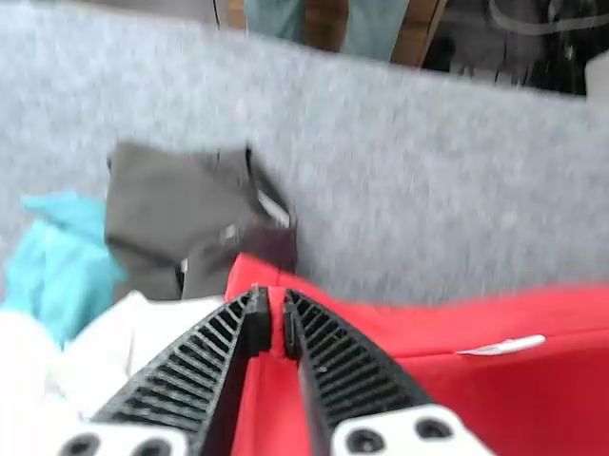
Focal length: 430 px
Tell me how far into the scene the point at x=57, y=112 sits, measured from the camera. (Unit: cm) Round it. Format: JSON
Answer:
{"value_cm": 31}
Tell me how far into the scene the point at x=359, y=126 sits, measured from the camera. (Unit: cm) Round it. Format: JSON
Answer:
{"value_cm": 31}
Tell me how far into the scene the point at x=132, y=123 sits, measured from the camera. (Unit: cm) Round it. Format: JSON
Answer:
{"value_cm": 31}
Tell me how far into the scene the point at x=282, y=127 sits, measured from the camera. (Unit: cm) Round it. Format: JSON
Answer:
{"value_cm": 31}
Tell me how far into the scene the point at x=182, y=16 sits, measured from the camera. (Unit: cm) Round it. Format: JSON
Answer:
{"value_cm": 126}
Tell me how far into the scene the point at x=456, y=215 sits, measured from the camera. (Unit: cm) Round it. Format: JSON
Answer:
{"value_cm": 28}
